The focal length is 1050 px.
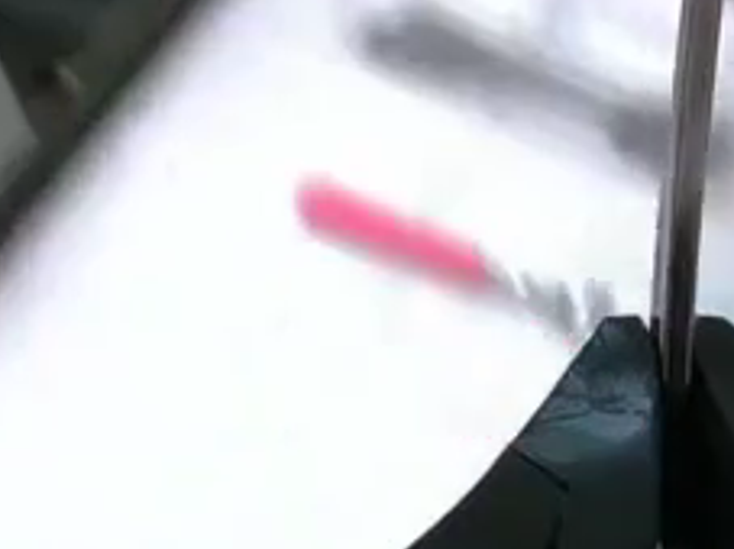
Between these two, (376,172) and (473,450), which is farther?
(376,172)

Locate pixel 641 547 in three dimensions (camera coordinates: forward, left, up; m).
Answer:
(0.062, -0.016, -0.016)

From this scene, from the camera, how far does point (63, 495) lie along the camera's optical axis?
46.3 cm

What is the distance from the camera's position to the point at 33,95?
3.301ft

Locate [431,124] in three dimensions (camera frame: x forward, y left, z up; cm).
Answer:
(53.8, -3.4, 7.7)

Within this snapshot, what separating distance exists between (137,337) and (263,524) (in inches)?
3.96

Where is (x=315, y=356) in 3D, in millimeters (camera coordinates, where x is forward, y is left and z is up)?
(488, 21, -37)

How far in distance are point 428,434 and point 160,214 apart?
0.532 ft

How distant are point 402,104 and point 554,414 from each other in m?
0.47

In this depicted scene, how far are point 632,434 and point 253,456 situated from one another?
40.5 cm

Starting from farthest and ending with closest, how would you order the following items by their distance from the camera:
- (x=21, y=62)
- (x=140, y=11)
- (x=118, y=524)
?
(x=21, y=62) → (x=140, y=11) → (x=118, y=524)

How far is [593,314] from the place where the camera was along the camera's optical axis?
1.635ft

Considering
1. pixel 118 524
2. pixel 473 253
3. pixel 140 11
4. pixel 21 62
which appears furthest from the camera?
pixel 21 62

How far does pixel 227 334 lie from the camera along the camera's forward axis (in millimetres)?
491

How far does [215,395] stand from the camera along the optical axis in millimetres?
481

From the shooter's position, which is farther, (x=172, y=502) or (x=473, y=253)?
(x=473, y=253)

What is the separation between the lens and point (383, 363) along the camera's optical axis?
0.49 m

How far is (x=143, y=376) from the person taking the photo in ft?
1.58

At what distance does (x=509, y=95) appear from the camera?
0.55 m

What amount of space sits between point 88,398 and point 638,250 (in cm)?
26.3

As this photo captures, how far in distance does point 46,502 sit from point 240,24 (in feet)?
0.82

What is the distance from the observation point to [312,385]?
483mm

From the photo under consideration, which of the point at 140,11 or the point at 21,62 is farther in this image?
the point at 21,62
